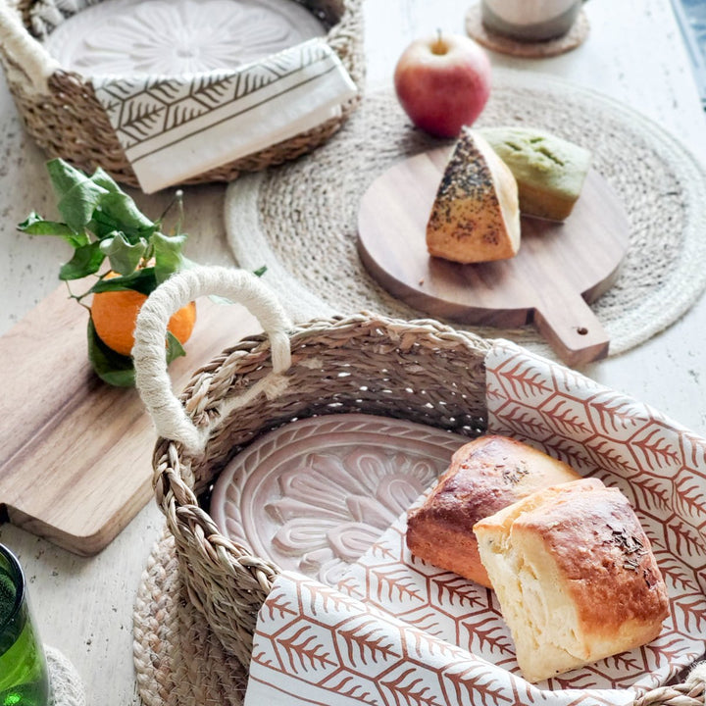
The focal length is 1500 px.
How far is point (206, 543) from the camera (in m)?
0.777
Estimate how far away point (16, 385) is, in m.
0.968
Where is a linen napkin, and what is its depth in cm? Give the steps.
Location: (221, 111)
Opposite edges: (119, 136), (350, 77)
Size in the image = sqrt((350 - 119)^2 + (136 - 77)^2) = 238 px
Real size: about 17.4 cm
Distance from the camera = focal length * real size / size in the image = 1500 * 17.4 / 238 = 109.7 cm
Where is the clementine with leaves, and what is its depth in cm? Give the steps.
Location: (126, 259)
Opposite edges: (59, 159), (133, 382)
Size in the image = sqrt((133 - 59)^2 + (382 - 159)^2) = 235 px
Real size: about 14.4 cm
Distance from the camera = focal length * real size / size in the image = 1500 * 14.4 / 235 = 91.9 cm
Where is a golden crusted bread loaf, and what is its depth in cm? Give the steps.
Location: (572, 577)
Opposite edges: (536, 492), (607, 655)
Size in the image = sqrt((607 - 536)^2 + (655 - 492)^2) = 178 px
Real size: about 9.2 cm
Distance from the camera = focal length * real size / size in the image = 1500 * 9.2 / 178 = 77.5 cm
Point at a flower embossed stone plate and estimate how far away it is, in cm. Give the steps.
Location: (327, 488)
Opposite edges: (220, 528), (469, 439)
Size in the image = sqrt((469 - 220)^2 + (528 - 439)^2) = 264 px
Real size: about 15.7 cm
Distance from the camera = focal length * real size / size in the image = 1500 * 15.7 / 264 = 89.2 cm
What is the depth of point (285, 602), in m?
0.745
